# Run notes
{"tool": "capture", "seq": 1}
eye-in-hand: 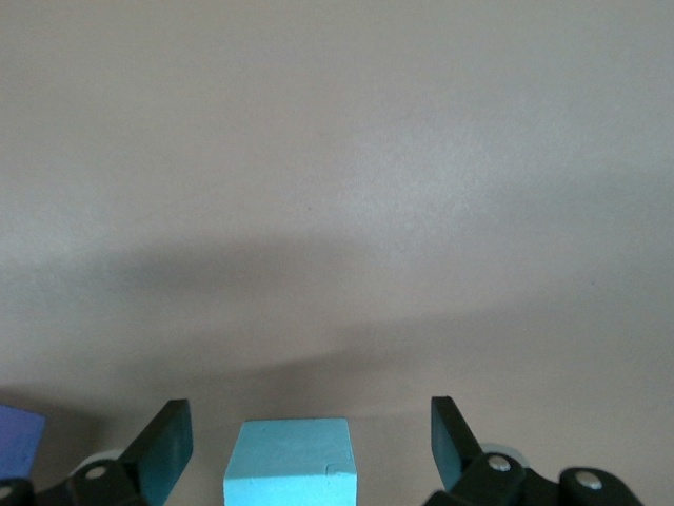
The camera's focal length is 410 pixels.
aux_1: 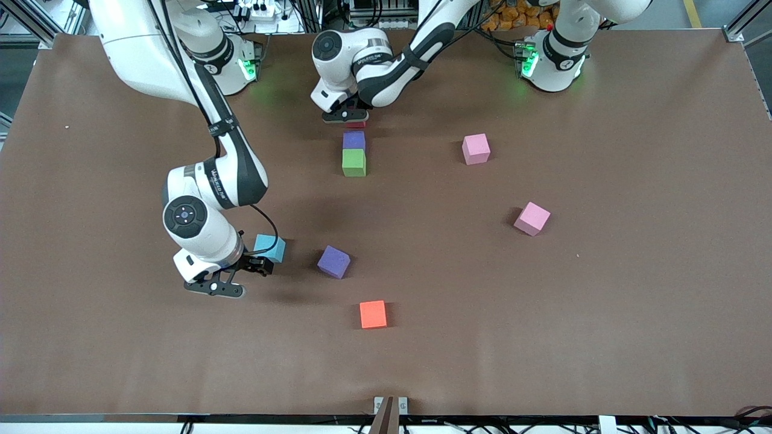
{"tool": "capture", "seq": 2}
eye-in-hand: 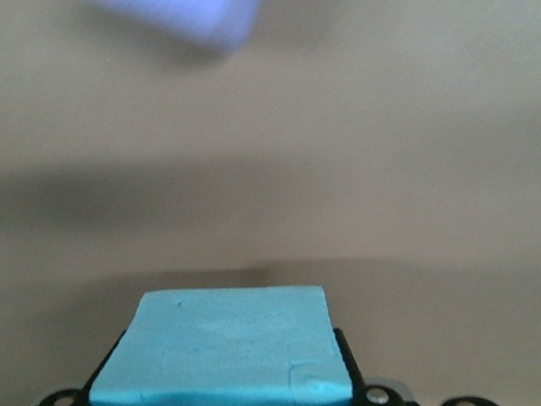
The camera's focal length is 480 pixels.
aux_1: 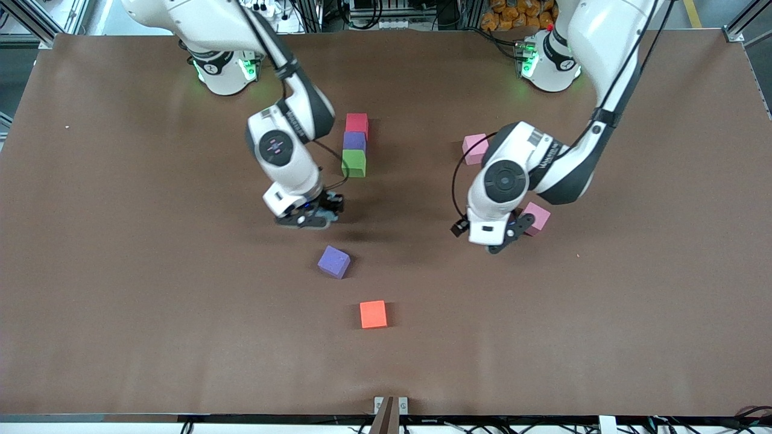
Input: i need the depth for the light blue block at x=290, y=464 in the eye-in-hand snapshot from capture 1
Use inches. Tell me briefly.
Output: The depth is 7.8 in.
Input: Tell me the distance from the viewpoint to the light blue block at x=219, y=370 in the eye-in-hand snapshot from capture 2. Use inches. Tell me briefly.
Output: Maybe 4.8 in.
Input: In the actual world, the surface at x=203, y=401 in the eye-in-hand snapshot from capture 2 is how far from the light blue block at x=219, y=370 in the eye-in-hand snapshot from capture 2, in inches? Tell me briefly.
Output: I get 0.4 in.
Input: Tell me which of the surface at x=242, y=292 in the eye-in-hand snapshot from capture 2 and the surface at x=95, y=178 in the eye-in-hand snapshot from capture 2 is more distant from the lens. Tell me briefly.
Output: My answer is the surface at x=95, y=178 in the eye-in-hand snapshot from capture 2.
